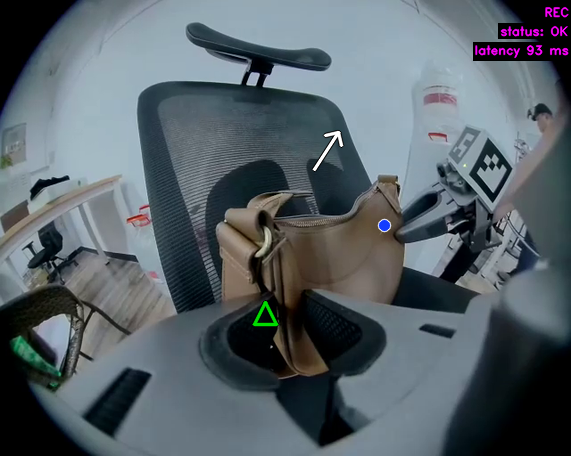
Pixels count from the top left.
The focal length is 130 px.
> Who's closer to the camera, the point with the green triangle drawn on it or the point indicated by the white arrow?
the point with the green triangle drawn on it
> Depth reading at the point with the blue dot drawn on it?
169 mm
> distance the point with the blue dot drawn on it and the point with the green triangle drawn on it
189 mm
